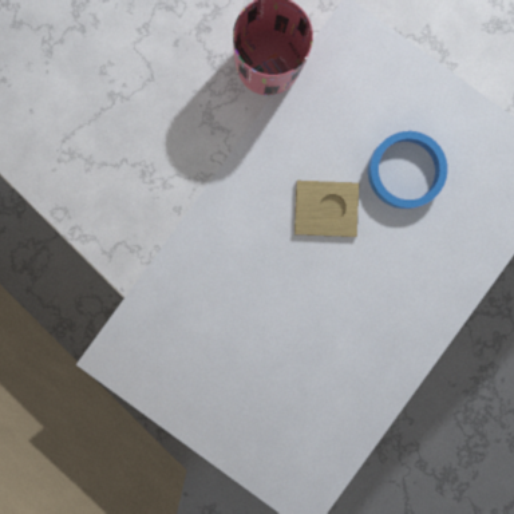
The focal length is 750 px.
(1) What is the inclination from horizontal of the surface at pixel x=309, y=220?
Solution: 0°
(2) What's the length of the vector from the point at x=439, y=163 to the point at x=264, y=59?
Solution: 10.1 inches
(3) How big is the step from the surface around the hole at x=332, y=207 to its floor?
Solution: 0.3 inches
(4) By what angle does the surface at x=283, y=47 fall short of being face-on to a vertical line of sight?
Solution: 0°
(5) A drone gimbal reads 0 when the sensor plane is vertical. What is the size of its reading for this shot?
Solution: 88°
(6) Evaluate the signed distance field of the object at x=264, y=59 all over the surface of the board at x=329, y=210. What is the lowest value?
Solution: 4.4 inches
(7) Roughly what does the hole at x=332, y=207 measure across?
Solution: 1.3 inches
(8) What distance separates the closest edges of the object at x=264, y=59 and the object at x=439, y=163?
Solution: 5.2 inches
